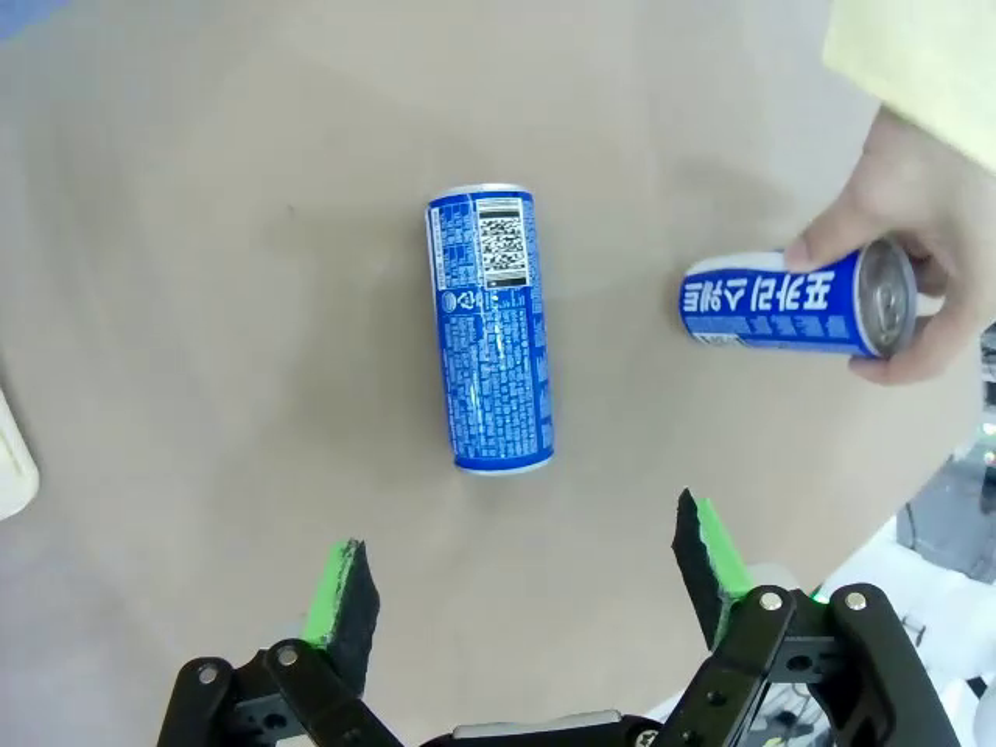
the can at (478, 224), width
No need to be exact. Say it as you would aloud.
Forty-eight millimetres

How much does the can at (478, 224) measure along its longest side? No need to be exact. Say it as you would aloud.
One hundred thirty millimetres

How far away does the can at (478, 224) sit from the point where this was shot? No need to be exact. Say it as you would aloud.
Two hundred thirty-eight millimetres

